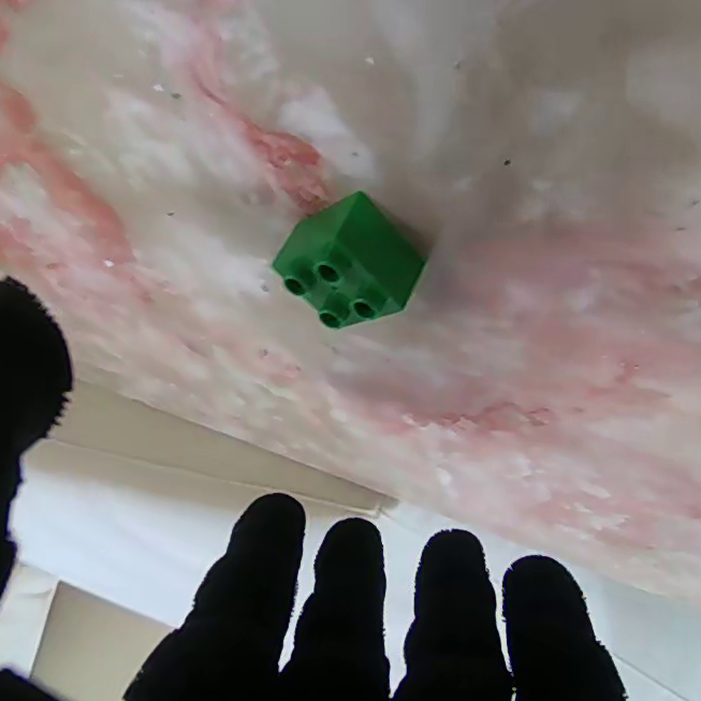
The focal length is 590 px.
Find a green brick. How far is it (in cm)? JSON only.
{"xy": [349, 260], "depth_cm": 17.9}
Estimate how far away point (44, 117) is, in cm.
21.3
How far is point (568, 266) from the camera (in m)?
0.171
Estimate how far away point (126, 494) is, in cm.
37.8
